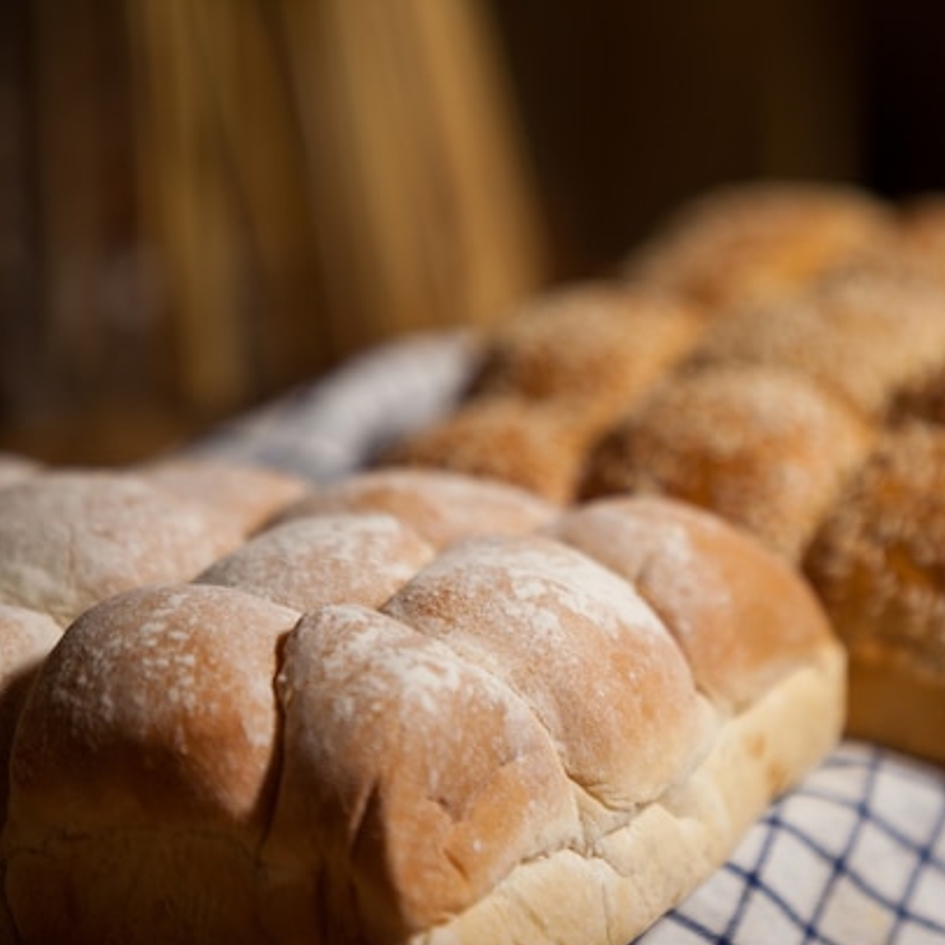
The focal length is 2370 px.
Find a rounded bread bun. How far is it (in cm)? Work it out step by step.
Location: (407, 778)
Endpoints: (351, 605), (449, 918)
Size in pixels = √((449 − 351)² + (918 − 605)²) = 328 px
Actual size ≈ 5.6 cm
Distance from the camera = focal length × actual size / size in pixels = 2370 × 5.6 / 328 = 40.5 cm
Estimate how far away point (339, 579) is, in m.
0.44
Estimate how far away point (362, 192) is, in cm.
73.6
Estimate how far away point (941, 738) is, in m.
0.50
